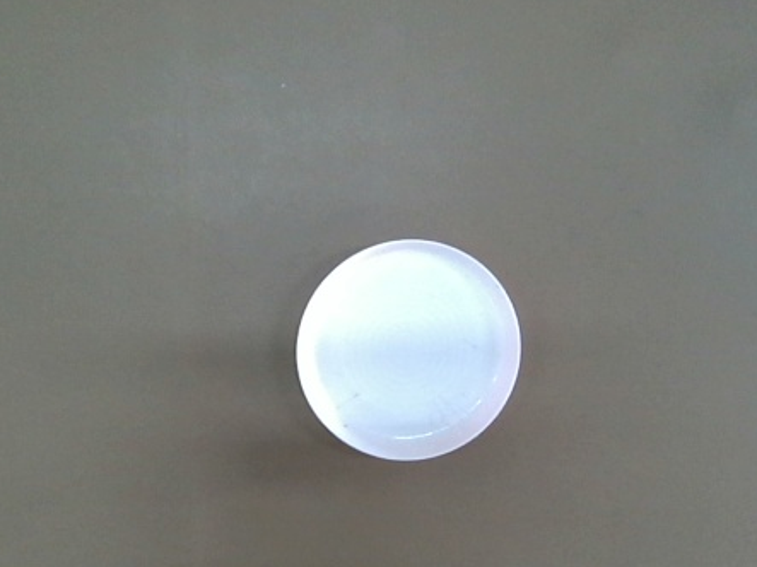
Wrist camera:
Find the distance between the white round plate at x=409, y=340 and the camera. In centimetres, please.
Roughly 55.4 centimetres.

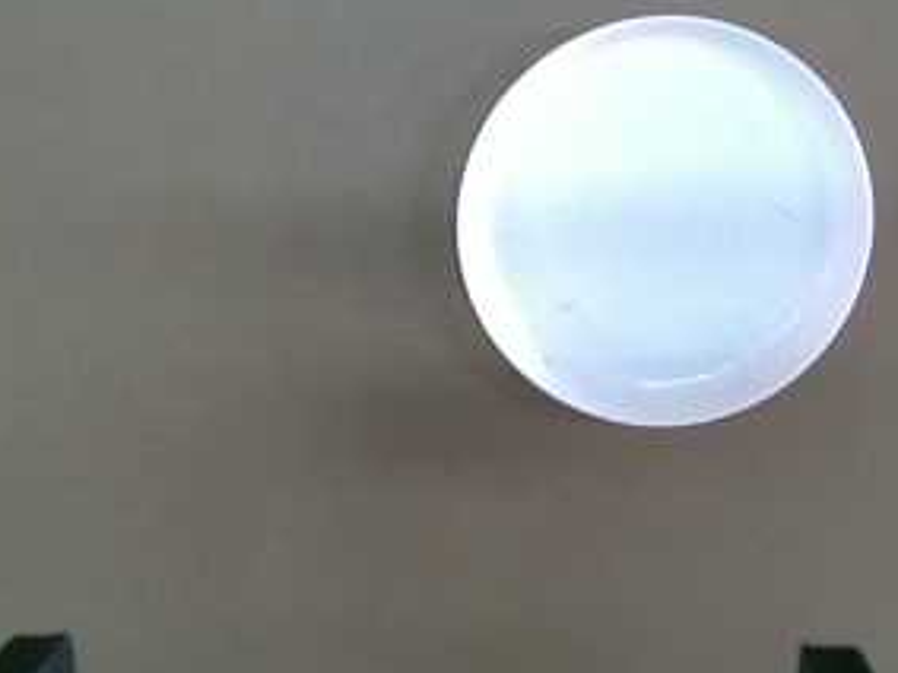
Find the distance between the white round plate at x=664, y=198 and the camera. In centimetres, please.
Roughly 55.3 centimetres.

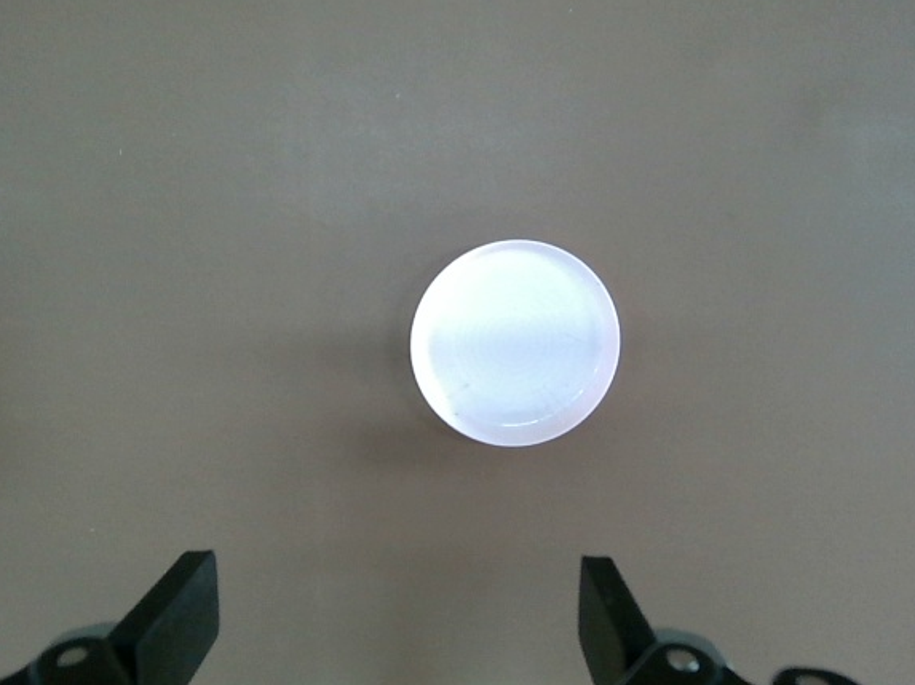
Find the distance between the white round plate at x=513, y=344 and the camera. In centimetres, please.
Roughly 55.5 centimetres.

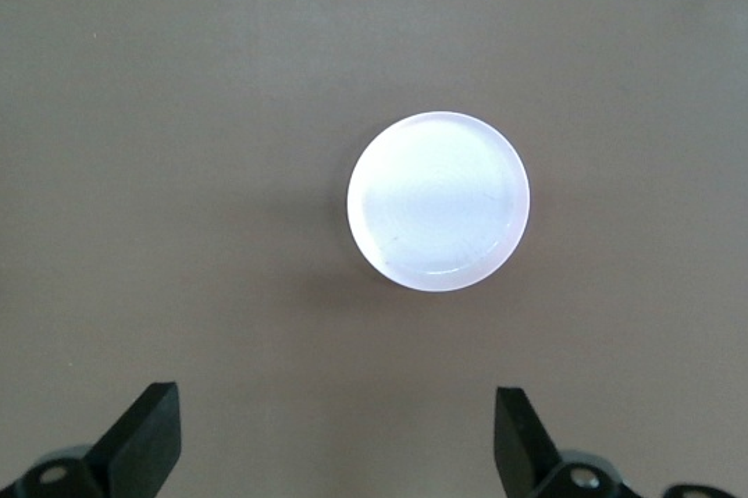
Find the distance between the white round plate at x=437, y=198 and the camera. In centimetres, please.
Roughly 55.5 centimetres.

